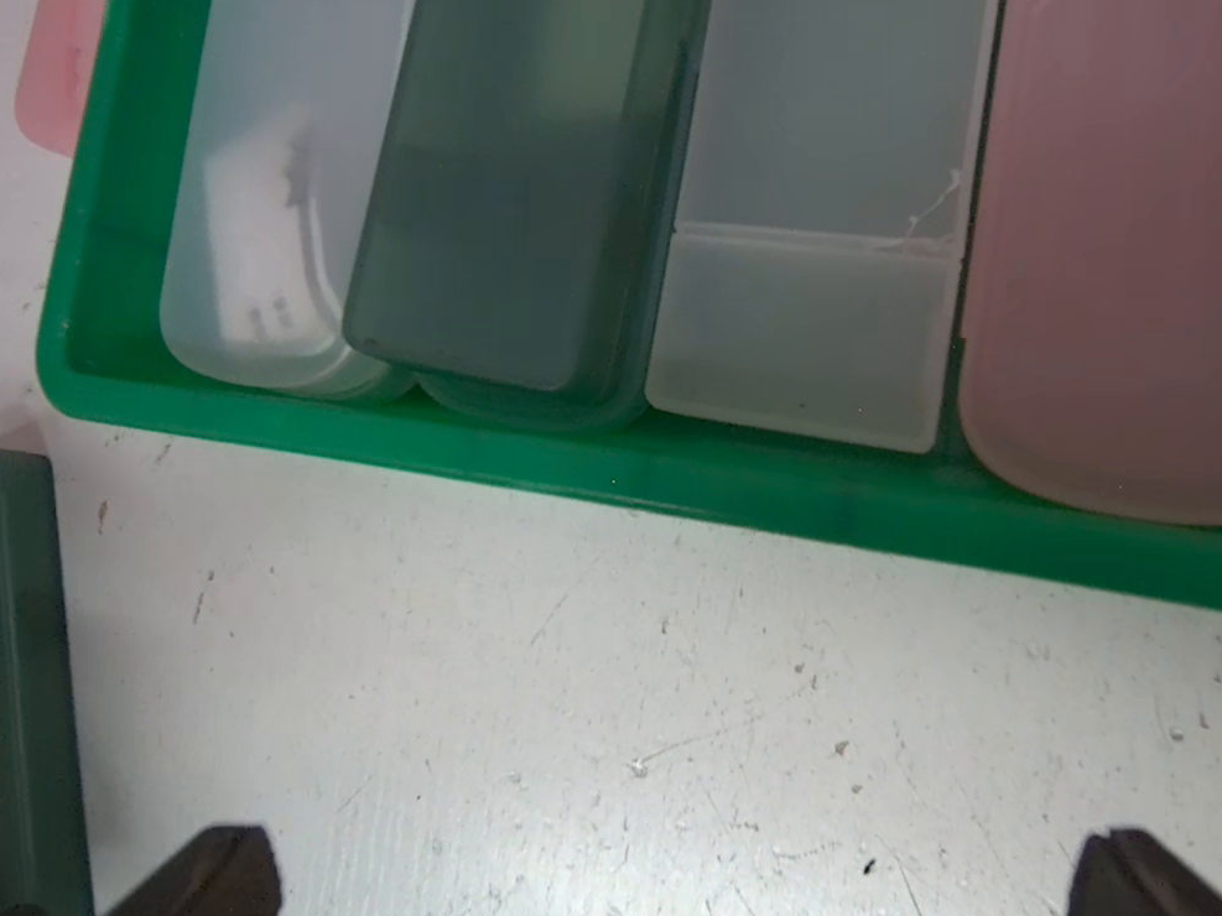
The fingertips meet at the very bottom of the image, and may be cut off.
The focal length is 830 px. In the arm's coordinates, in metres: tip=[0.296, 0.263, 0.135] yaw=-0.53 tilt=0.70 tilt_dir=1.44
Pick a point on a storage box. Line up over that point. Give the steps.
Storage box: at (698, 487)
Going straight down, the gripper lands at: (856, 705)
Gap right in the picture: about -0.022 m
Gap up in the picture: about 0.047 m
Picture right, in the arm's axes = (cos(yaw), sin(yaw)) = (cos(-0.53), sin(-0.53)) = (0.863, -0.506)
Picture up, in the arm's axes = (-sin(yaw), cos(yaw)) = (0.506, 0.863)
Move = gap right * picture right + gap up * picture up = -0.022 * (0.863, -0.506) + 0.047 * (0.506, 0.863) = (0.005, 0.052) m
Goal = tip + move = (0.296, 0.263) + (0.005, 0.052) = (0.301, 0.315) m
Distance to move = sqrt(0.005^2 + 0.052^2) = 0.052 m
Already lined up (within 0.02 m)? 0.052 >= 0.02, so no
